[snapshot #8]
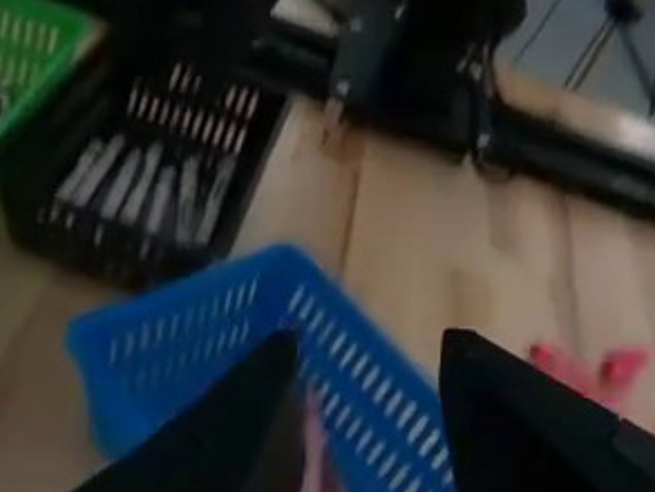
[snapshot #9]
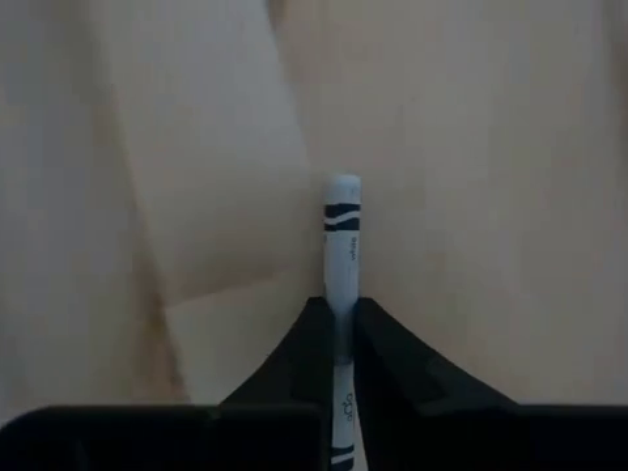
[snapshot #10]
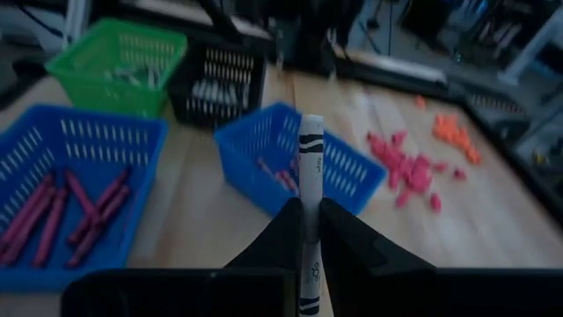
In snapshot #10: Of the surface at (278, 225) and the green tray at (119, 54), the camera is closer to the surface at (278, 225).
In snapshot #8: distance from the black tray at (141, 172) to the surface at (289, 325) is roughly 13.3 centimetres
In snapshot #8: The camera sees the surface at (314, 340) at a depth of 32.4 centimetres.
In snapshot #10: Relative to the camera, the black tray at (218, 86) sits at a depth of 43.4 centimetres.
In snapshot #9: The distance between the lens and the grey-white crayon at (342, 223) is 10.2 centimetres.
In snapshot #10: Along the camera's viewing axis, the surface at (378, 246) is 6.8 centimetres out.
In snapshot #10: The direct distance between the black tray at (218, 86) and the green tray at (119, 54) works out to 15.0 centimetres.
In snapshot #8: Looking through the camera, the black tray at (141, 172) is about 40.0 centimetres away.
